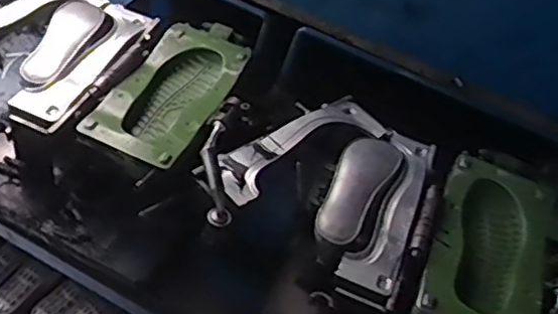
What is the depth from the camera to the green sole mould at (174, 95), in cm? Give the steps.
Edges: (231, 30), (117, 150)
True size parallel to the image plane ≈ 30.4 cm
Size in the image = √((231 − 117)² + (150 − 30)²) = 166 px
Focal length ≈ 630 px
Distance = focal length × true size ÷ size in the image = 630 × 30.4 ÷ 166 = 115.4 cm
